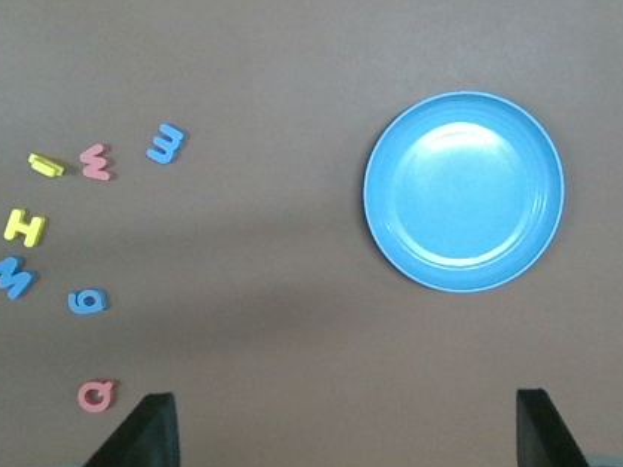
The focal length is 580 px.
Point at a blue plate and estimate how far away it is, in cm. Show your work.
Pixel: (464, 183)
Edge pixels: (464, 92), (464, 292)
Apparent span = 292 − 92 = 200 px
Real span ≈ 19.7 cm
Distance = focal length × real span / apparent span = 580 × 19.7 / 200 = 57.1 cm
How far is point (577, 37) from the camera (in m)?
0.576
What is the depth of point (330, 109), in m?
0.571
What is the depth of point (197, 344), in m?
0.588
